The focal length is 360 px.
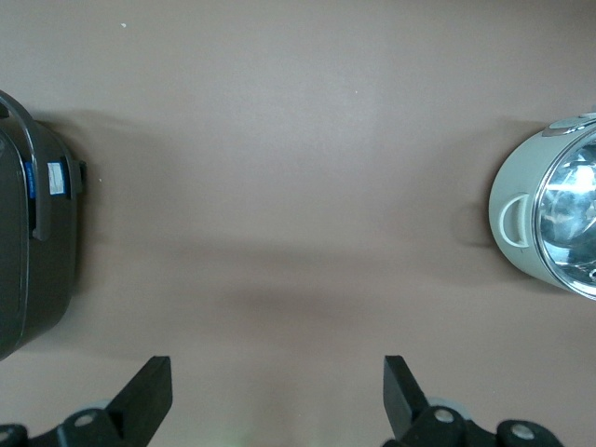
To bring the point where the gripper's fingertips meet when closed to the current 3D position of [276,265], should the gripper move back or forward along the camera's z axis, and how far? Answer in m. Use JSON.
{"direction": "forward", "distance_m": 0.443}

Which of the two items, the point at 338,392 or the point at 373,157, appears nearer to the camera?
the point at 373,157

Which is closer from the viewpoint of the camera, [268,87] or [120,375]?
[268,87]

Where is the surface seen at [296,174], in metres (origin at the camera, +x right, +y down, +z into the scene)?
(-0.007, -0.086, 0.582)

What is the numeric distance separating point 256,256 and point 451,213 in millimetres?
328

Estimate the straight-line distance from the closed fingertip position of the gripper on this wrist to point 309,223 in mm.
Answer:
436

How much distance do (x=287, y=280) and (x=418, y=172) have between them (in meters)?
0.278

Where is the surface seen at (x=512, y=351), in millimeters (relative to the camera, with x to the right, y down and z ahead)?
(369, 216, 624)

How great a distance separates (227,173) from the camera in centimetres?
58.4

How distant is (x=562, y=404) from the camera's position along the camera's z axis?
63.8 centimetres

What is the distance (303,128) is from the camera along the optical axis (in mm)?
571

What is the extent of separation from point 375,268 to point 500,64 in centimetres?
37.1

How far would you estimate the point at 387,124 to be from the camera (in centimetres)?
56.7

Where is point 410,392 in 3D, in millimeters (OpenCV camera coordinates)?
(36, 55, 119)

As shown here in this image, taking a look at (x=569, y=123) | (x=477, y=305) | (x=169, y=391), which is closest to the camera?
(x=169, y=391)

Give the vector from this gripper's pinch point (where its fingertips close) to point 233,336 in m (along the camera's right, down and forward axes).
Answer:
(-0.108, 0.128, 0.465)

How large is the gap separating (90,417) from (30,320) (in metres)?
0.485

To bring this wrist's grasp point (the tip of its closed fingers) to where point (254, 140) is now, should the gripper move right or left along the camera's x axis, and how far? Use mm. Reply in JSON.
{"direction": "left", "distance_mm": 63}

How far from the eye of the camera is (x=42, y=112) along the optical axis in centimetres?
57.4

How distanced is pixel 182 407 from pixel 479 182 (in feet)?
2.126

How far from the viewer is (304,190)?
58.6 cm

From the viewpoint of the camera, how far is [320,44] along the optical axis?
1.803ft

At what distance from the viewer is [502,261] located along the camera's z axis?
0.599 metres

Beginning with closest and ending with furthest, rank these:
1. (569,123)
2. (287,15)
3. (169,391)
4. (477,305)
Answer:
(169,391)
(569,123)
(287,15)
(477,305)

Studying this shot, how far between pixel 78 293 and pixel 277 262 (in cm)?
35.1

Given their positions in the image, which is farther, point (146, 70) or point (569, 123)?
point (146, 70)

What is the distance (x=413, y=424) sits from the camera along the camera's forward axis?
0.356 feet
